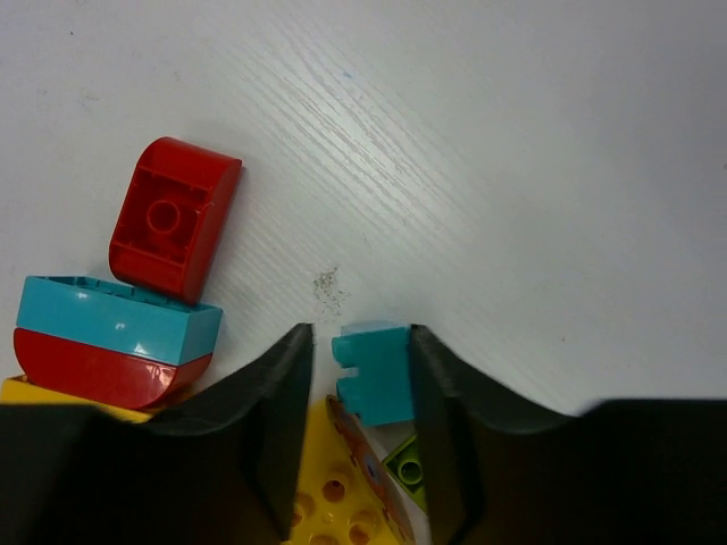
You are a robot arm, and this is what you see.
the red studded plastic brick at [183, 186] max extent - 5.6 centimeters
lens-to-red studded plastic brick at [183, 186] distance - 16.7 centimeters
